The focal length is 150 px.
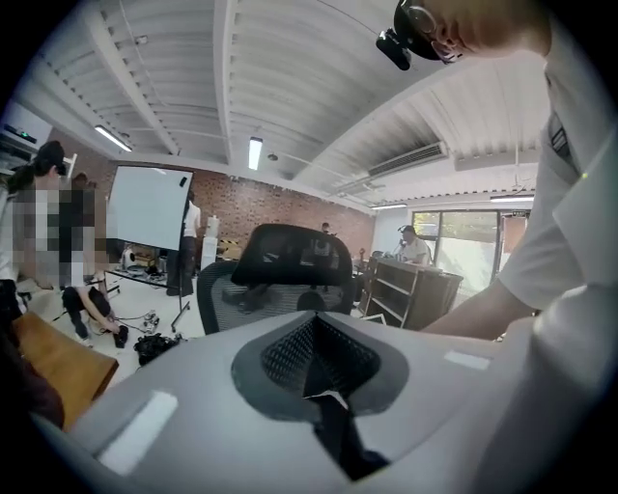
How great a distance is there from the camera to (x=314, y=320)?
9.7 cm
